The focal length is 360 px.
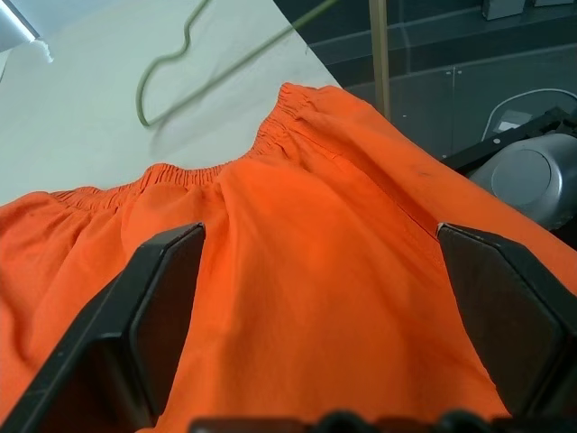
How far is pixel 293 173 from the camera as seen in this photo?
0.667ft

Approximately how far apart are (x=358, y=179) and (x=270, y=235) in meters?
0.058

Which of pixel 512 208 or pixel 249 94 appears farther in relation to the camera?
pixel 249 94

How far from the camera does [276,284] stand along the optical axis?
0.544 ft

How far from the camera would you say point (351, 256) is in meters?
0.169

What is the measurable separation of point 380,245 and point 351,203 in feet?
0.104

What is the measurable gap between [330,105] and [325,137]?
27 mm

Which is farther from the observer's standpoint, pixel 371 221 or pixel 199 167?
pixel 199 167

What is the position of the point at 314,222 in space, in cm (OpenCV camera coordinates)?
(1.3, 0.3, 18.5)

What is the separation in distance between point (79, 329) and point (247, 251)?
0.116 meters

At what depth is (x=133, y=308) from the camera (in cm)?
6.4

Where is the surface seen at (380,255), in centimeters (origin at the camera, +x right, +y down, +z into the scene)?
(4.3, 1.8, 16.6)

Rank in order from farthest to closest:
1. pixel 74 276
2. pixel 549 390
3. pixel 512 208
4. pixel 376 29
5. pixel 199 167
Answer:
pixel 376 29 > pixel 199 167 > pixel 74 276 > pixel 512 208 > pixel 549 390

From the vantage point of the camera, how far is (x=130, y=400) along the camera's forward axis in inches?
2.55

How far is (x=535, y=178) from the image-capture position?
34.4 cm

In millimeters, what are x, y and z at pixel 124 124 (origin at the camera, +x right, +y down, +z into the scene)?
(-166, -94, 360)

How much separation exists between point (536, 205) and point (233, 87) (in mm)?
309

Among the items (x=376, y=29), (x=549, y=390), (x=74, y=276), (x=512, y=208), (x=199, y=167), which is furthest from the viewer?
(x=376, y=29)

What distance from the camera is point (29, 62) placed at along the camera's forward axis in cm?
56.0

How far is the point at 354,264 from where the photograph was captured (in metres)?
0.167

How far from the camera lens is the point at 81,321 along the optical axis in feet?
0.204

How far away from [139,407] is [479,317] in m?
0.077

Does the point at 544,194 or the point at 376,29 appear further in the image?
the point at 376,29
